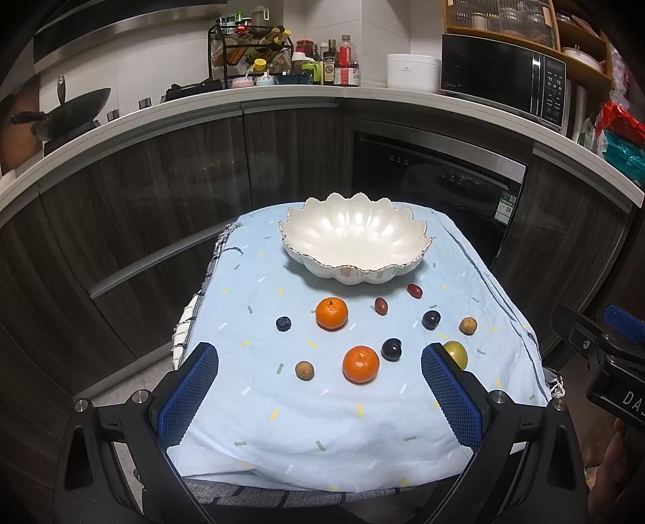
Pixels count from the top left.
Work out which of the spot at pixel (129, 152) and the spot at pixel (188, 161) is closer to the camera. spot at pixel (129, 152)
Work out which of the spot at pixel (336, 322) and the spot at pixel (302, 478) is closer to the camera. spot at pixel (302, 478)
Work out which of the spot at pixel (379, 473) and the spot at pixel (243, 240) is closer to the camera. spot at pixel (379, 473)
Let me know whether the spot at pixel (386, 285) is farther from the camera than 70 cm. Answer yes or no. No.
